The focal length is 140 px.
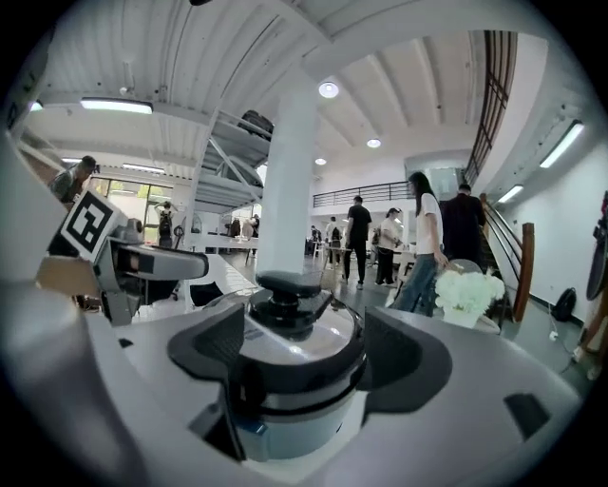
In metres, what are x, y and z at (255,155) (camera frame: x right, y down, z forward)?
(-0.460, -0.798, 1.248)

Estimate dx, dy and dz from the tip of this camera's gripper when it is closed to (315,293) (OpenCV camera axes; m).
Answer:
(0.023, 0.015, 0.061)

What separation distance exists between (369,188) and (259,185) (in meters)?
5.808

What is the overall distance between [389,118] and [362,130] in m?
1.174

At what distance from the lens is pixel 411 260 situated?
1.920m

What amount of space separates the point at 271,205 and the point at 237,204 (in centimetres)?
99.3

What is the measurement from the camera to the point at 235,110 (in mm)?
1608

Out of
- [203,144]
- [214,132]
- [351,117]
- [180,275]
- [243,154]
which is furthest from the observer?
[351,117]

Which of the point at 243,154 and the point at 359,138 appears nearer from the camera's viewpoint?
the point at 243,154

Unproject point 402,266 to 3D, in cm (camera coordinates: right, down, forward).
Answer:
(161.2, 47.2, 201.7)

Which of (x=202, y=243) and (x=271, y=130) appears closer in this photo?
(x=202, y=243)

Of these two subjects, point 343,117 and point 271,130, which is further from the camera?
point 343,117

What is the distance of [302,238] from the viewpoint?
0.943 m

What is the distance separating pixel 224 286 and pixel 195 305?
382 millimetres

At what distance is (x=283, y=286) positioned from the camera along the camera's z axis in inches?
6.60

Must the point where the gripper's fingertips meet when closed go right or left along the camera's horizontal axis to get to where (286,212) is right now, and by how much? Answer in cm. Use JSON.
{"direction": "left", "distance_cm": 8.8}

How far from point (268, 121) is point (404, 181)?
5722 millimetres

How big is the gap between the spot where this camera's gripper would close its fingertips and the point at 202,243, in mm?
924

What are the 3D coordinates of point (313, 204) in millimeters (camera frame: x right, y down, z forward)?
(581, -1779, 7684)

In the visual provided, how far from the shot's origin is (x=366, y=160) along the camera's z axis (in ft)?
18.520

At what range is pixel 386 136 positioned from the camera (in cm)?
489.3

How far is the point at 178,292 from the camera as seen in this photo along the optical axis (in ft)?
6.223

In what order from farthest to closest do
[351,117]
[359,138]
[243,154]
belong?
[359,138]
[351,117]
[243,154]

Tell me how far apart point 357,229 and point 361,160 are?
4929 mm

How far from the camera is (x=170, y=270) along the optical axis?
116 mm

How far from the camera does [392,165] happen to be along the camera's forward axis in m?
4.942

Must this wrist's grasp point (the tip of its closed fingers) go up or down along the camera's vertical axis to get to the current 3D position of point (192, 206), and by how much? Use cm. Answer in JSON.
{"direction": "up", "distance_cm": 22.9}
